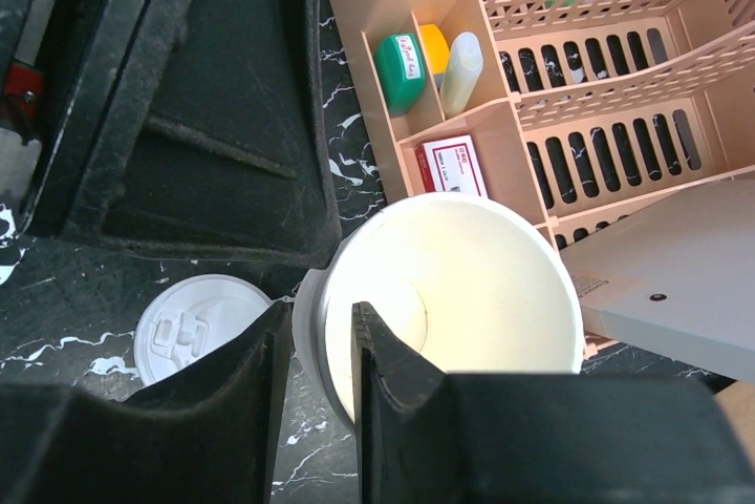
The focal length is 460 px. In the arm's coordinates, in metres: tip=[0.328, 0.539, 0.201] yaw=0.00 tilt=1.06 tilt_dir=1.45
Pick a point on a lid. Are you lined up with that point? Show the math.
Lid: pixel (200, 314)
Spot straight below the gripper: (276, 324)
Offset right in the picture: about -0.048 m
Offset up in the picture: about 0.005 m
Picture right, in the arm's axes = (cos(yaw), sin(yaw)) = (cos(0.00), sin(0.00)) = (1.000, 0.000)
Picture up, in the arm's axes = (-sin(yaw), cos(yaw)) = (0.000, 1.000)
Move = offset right * picture right + offset up * picture up = -0.048 * (1.000, 0.000) + 0.005 * (0.000, 1.000) = (-0.048, 0.005) m
New position = tip + move = (0.328, 0.539) + (-0.048, 0.005) = (0.280, 0.544) m
Length of the move = sqrt((-0.048)^2 + 0.005^2) = 0.048 m
Lined up (within 0.02 m)? 0.048 >= 0.02, so no
